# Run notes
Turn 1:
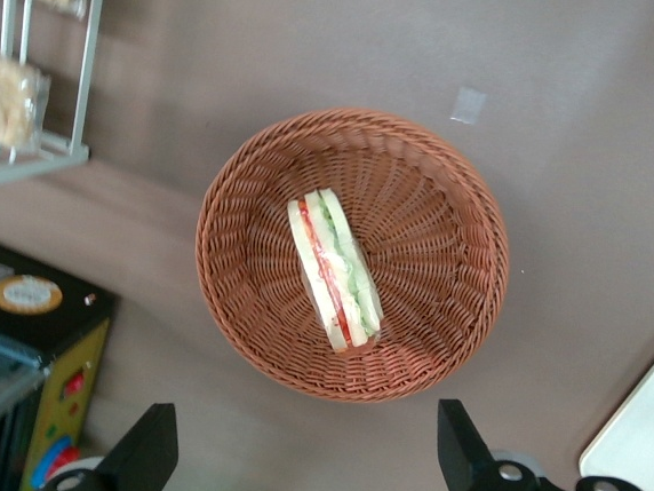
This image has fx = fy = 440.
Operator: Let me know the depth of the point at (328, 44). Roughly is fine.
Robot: The point at (328, 44) sits about 41cm away.
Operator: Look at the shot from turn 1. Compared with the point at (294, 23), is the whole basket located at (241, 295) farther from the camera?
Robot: Yep.
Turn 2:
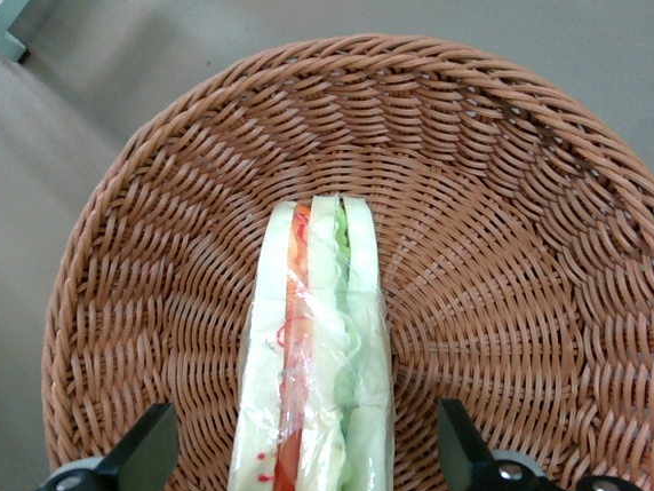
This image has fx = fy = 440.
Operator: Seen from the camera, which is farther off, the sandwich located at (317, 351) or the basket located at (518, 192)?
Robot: the basket
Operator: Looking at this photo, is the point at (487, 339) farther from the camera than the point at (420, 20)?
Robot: Nope.
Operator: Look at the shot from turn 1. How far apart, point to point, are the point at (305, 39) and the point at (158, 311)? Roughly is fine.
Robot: I'd say 34cm.
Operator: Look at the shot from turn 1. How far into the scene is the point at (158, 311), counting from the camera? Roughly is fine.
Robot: I'd estimate 53cm.
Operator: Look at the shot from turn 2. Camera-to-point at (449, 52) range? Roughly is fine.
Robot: It's 19cm away.
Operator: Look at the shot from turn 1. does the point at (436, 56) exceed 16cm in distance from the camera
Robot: Yep.
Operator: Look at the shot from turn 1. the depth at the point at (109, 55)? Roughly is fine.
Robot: The camera is 44cm from the point at (109, 55).
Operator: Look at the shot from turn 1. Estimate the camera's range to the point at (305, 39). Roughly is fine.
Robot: Maybe 41cm.
